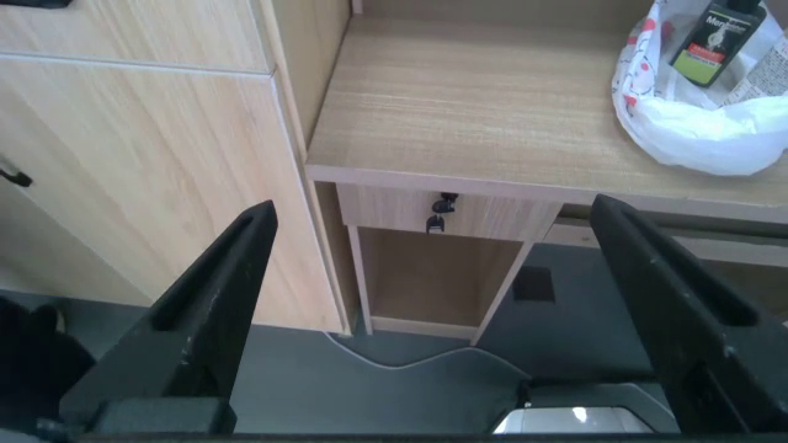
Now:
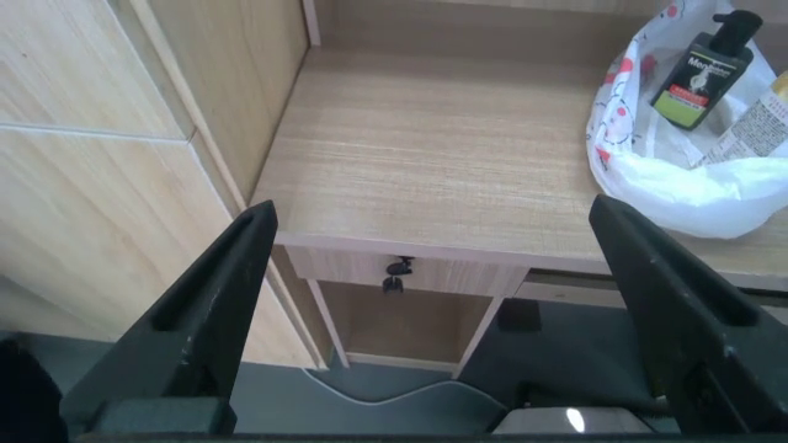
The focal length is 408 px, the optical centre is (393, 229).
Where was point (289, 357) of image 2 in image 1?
[319, 319]
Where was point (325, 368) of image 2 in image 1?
[349, 334]
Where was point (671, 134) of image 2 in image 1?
[689, 90]
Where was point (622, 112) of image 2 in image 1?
[645, 67]
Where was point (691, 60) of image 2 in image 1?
[709, 19]
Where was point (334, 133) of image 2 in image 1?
[380, 88]
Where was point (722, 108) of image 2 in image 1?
[735, 66]
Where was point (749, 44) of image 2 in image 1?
[761, 4]
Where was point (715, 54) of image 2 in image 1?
[732, 12]
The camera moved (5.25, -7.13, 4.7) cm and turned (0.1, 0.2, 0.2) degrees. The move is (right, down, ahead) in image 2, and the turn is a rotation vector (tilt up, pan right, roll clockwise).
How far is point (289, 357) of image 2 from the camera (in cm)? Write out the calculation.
Match in image 1: (319, 319)
Lens distortion: small
Without the rotation = (319, 319) rotated by (-0.1, -0.2, -0.2) degrees = (318, 320)
Parallax in y = 320 − 357 = -37 px
Pixels from centre = 320 − 229 = 91 px
Depth = (focal length × move down − pixels from centre × move ahead) / parallax = (408 × (-7.13) − 91 × 4.7) / (-37) = (-2909.04 − 427.7) / (-37) = -3336.74 / (-37) = 90.2 cm
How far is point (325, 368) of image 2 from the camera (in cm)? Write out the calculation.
Match in image 1: (349, 334)
Lens distortion: small
Without the rotation = (349, 334) rotated by (-0.1, -0.2, -0.2) degrees = (348, 335)
Parallax in y = 335 − 368 = -33 px
Pixels from centre = 335 − 229 = 106 px
Depth = (focal length × move down − pixels from centre × move ahead) / parallax = (408 × (-7.13) − 106 × 4.7) / (-33) = (-2909.04 − 498.2) / (-33) = -3407.24 / (-33) = 103.2 cm
